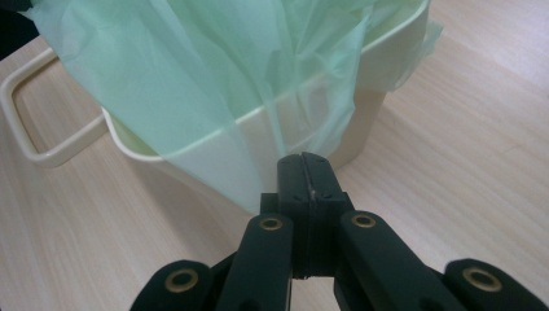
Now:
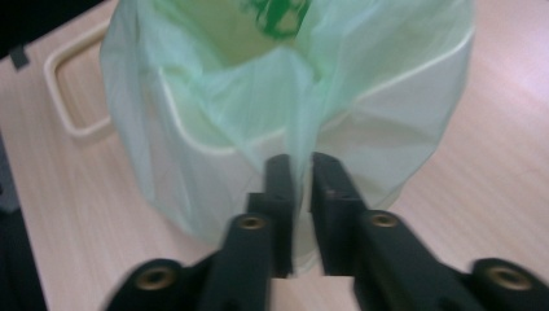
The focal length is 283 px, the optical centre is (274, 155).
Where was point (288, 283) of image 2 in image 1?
hidden
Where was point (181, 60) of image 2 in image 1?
[117, 62]
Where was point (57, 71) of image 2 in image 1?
[15, 95]
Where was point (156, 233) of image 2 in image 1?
[128, 257]
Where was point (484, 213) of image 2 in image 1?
[473, 196]
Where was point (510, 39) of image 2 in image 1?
[479, 15]
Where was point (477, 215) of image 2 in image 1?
[465, 199]
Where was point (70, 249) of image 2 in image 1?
[36, 285]
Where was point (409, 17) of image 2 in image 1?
out of view
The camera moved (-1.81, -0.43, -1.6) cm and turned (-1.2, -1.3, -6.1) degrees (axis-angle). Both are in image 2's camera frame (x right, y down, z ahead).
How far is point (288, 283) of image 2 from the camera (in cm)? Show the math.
In image 1: hidden, so can't triangulate
Estimated depth: about 23.3 cm
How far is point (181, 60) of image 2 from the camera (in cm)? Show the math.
In image 1: (117, 62)
Lens distortion: small
Corrected for the turn = (117, 62) rotated by (1.2, 1.3, 6.1) degrees = (135, 41)
Parallax in x = 135 - 181 = -46 px
Pixels from centre = 135 - 274 = -139 px
Depth = (focal length * move right - pixels from centre * move ahead) / parallax = (283 * (-1.81) - (-139) * (-1.6)) / (-46) = (-512.23 - 222.4) / (-46) = -734.63 / (-46) = 16.0 cm
